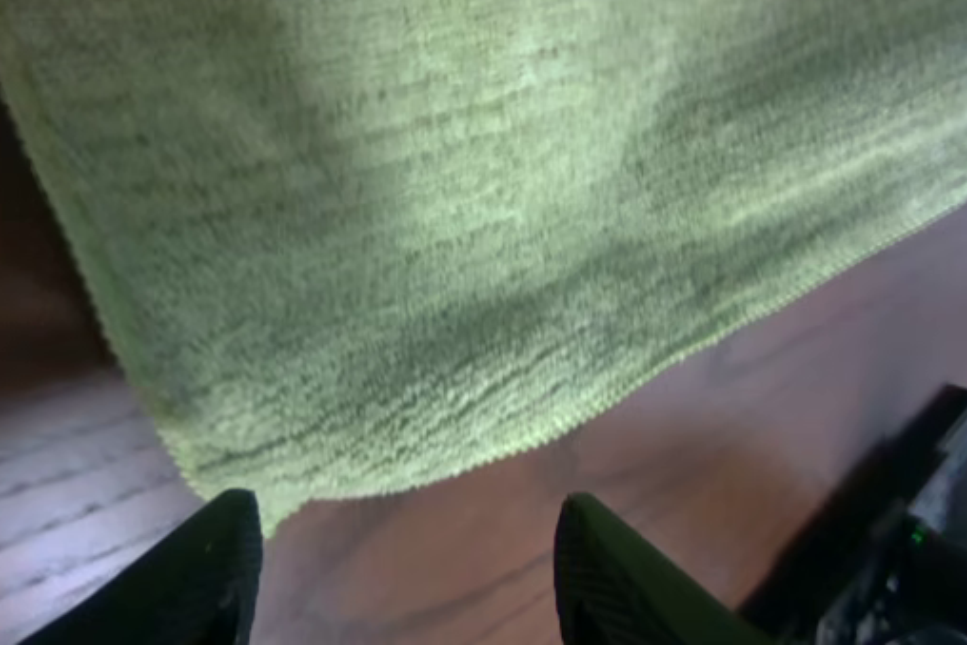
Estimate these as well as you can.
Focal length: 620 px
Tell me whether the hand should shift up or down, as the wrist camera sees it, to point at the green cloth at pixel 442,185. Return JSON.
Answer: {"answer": "up"}
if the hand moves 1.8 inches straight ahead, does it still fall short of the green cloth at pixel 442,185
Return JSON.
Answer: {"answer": true}
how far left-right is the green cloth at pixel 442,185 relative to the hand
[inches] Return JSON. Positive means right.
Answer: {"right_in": 0.4}
